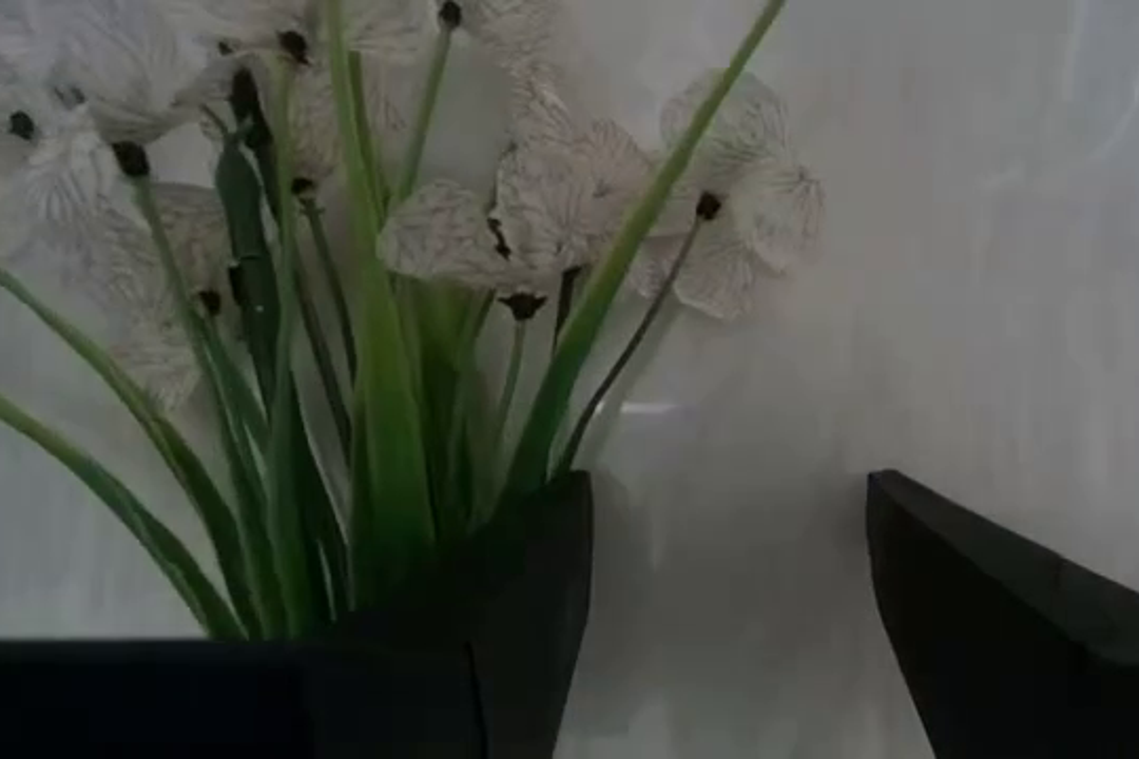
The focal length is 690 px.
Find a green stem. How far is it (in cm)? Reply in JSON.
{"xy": [665, 294], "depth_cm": 11.0}
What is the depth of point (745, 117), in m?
0.11
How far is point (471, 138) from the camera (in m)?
0.12
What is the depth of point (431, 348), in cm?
10.9
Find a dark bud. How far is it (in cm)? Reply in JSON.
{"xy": [129, 154], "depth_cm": 10.5}
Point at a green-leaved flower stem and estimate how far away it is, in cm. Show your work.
Location: (608, 273)
Edges: (503, 503), (711, 91)
Apparent size = √((711 − 503)² + (503 − 91)²) = 462 px
Real size ≈ 7.4 cm
Distance from the camera = focal length × real size / apparent size = 690 × 7.4 / 462 = 11.1 cm
